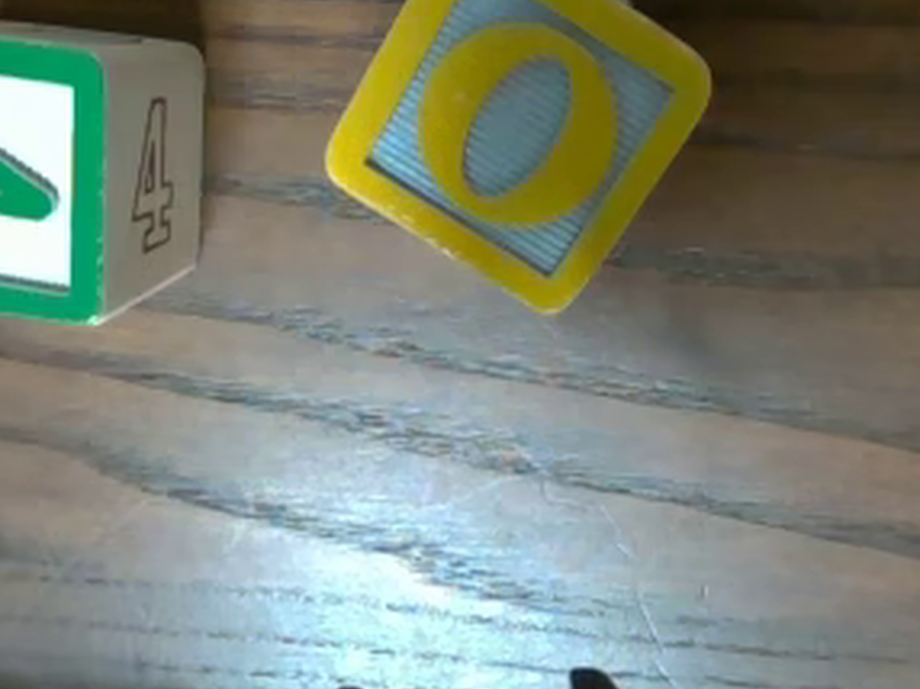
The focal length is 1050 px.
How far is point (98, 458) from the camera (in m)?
0.156
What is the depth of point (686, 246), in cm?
13.4
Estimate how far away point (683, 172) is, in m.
0.131
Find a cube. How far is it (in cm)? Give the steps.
Pixel: (525, 111)
Edges: (386, 35), (646, 196)
Size in pixels = sqrt((646 - 386)^2 + (196 - 35)^2) = 306 px
True size ≈ 3.0 cm
Distance = focal length * true size / size in pixels = 1050 * 3.0 / 306 = 10.3 cm
